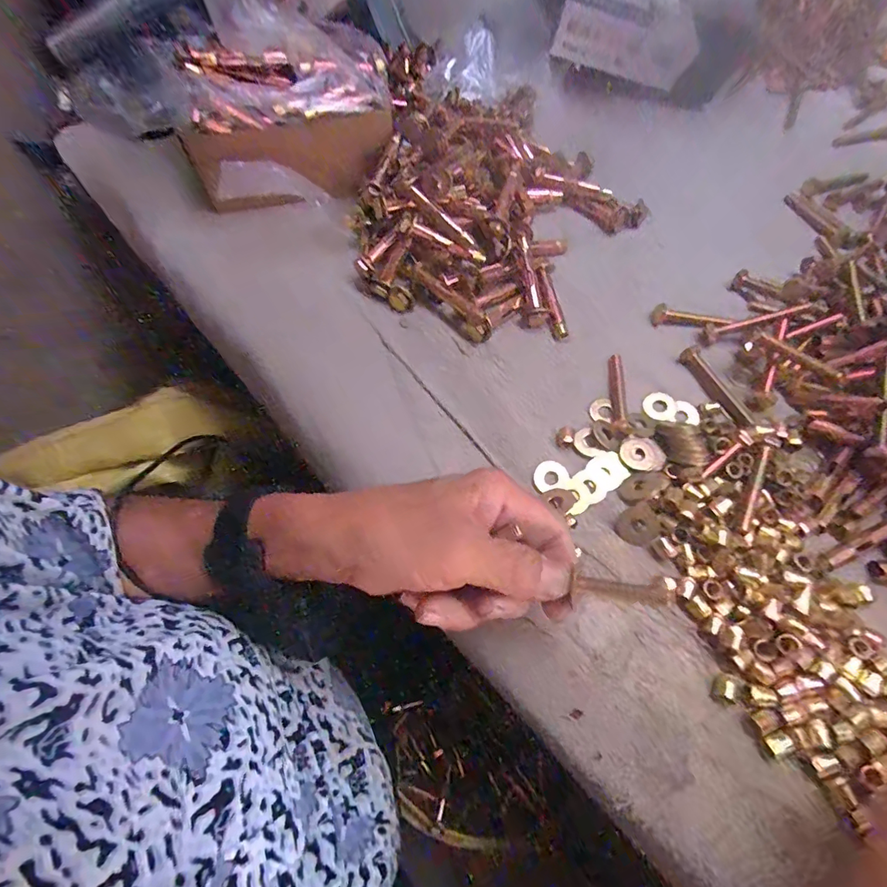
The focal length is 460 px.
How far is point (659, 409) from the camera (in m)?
0.296
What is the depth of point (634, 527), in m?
0.253
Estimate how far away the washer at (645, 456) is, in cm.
27.9
